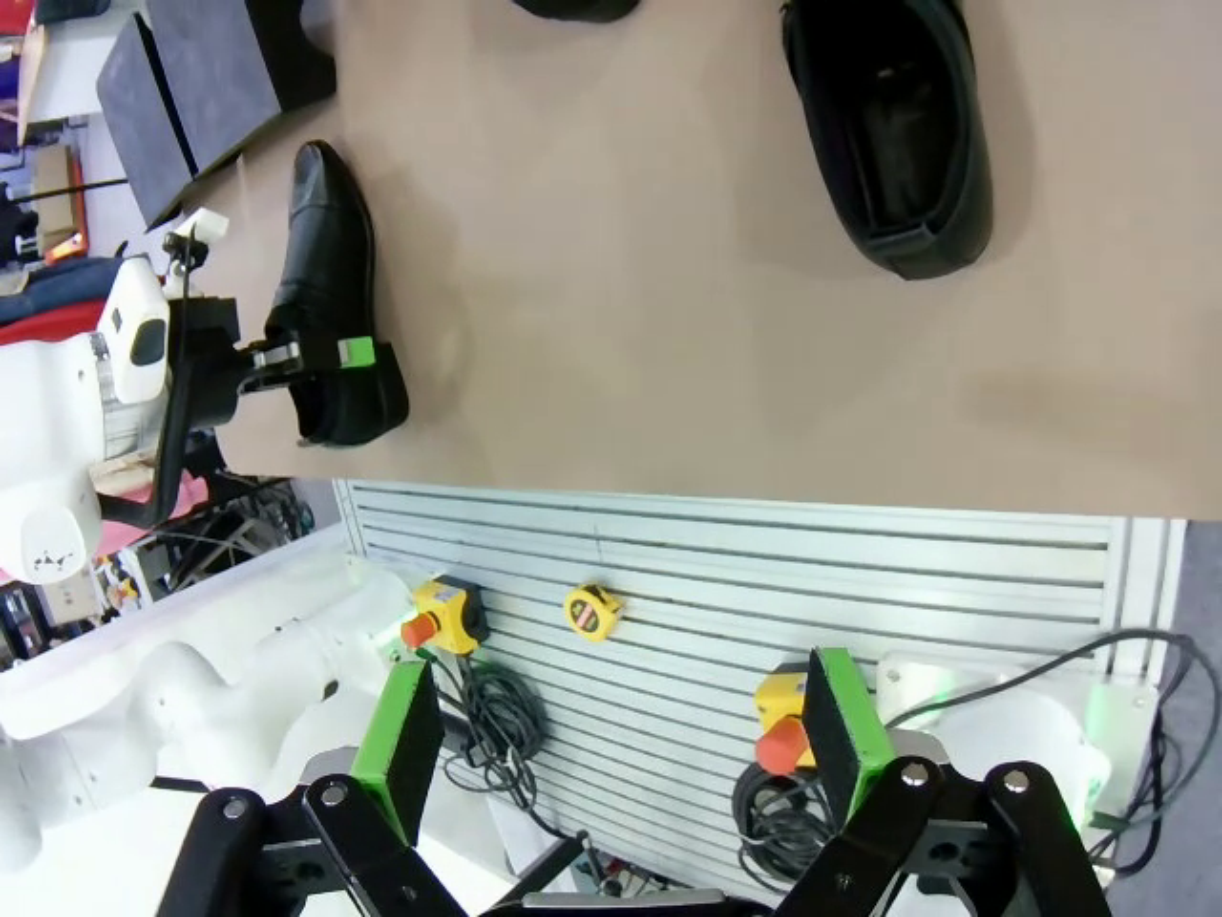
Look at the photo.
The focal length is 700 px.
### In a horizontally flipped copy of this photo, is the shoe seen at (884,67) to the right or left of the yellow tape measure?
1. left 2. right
1

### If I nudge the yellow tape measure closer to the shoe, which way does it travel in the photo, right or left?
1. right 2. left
1

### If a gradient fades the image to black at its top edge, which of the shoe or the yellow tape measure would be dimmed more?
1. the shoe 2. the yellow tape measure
1

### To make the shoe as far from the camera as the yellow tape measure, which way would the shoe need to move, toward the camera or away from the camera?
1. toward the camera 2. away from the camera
2

